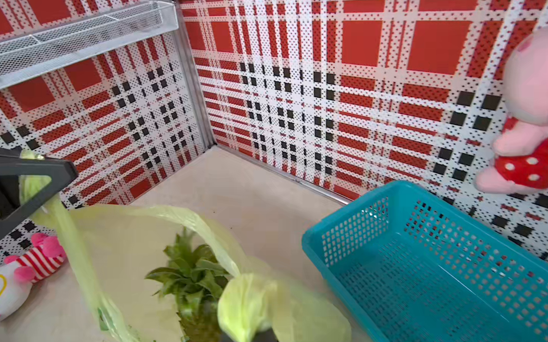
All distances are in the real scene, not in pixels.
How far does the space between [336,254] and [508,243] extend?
25.0cm

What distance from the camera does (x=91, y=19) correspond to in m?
0.540

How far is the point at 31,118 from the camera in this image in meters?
0.526

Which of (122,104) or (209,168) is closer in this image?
(122,104)

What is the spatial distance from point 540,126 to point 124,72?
2.640 feet

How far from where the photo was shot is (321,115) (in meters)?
0.621

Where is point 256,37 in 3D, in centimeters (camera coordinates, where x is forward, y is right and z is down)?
(60.2, -4.3, -29.1)

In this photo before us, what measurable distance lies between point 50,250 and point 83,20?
49.6 centimetres

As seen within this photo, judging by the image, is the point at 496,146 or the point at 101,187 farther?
the point at 101,187

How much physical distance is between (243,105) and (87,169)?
476mm

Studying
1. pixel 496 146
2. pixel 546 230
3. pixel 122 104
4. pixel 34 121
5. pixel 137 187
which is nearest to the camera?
pixel 496 146

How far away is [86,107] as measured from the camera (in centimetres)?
61.1

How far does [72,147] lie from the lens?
610 millimetres

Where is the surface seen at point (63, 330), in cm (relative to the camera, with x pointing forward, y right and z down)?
(45.3, -41.7, 29.4)

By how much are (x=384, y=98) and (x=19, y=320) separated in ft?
2.779

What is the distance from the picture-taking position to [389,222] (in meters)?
0.569

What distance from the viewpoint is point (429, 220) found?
519 millimetres

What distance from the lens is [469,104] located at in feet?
1.440

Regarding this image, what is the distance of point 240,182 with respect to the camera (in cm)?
75.4

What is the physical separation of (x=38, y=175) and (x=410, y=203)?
0.581 meters

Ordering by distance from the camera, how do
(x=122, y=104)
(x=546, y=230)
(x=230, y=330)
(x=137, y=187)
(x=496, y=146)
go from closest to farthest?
(x=230, y=330) → (x=496, y=146) → (x=546, y=230) → (x=122, y=104) → (x=137, y=187)

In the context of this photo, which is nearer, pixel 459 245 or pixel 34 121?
pixel 459 245

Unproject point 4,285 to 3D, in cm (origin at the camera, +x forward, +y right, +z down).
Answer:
(44.5, -53.8, 21.5)
